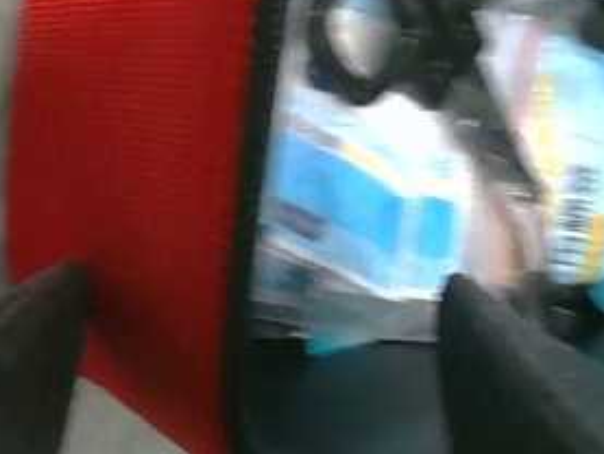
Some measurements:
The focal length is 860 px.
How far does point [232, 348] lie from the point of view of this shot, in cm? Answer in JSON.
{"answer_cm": 12.4}

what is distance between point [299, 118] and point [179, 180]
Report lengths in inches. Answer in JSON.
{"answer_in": 2.4}

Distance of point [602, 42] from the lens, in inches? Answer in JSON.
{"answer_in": 10.4}

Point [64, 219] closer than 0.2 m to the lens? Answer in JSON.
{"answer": true}

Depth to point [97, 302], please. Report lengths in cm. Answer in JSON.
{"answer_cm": 14.9}

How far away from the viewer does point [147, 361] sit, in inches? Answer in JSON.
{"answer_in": 5.5}

